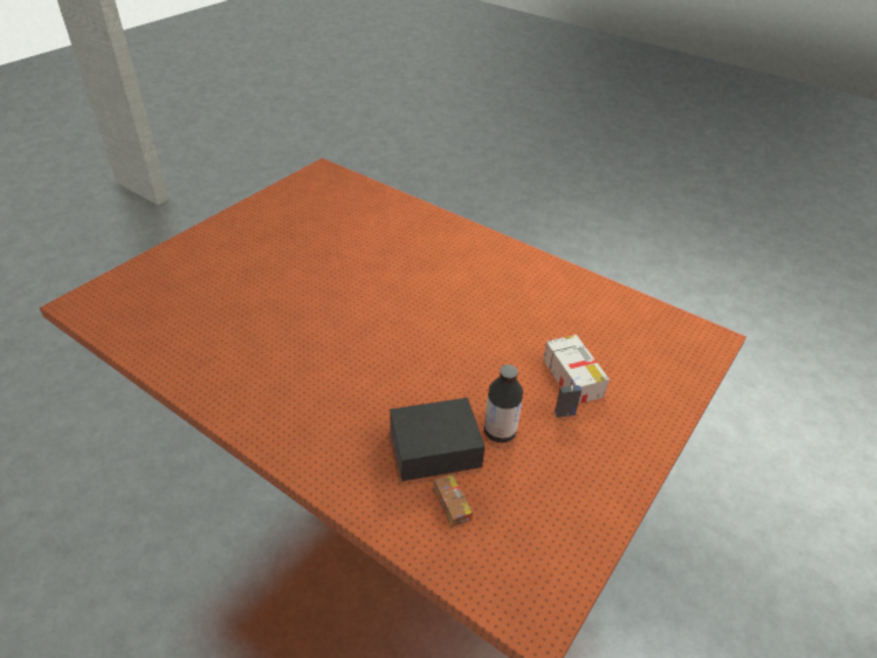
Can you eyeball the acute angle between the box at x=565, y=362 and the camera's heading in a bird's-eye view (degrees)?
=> 22
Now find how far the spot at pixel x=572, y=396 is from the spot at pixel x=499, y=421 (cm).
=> 15.0
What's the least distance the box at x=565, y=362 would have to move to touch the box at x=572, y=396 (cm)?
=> 1.1
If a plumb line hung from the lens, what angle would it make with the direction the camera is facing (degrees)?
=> 48
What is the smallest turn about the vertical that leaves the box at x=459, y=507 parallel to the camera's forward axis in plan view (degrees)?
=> 24
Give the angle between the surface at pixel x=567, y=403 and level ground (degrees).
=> 90
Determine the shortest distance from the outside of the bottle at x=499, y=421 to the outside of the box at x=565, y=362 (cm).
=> 12.6
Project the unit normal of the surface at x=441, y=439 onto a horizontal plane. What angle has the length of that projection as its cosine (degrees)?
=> 90
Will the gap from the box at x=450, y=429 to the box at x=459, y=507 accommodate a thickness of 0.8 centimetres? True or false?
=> true
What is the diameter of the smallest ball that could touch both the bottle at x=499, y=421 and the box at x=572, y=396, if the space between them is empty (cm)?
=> 8.1
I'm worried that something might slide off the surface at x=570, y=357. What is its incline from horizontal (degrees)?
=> 0
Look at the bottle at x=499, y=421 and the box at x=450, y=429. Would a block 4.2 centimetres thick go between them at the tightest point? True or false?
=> false
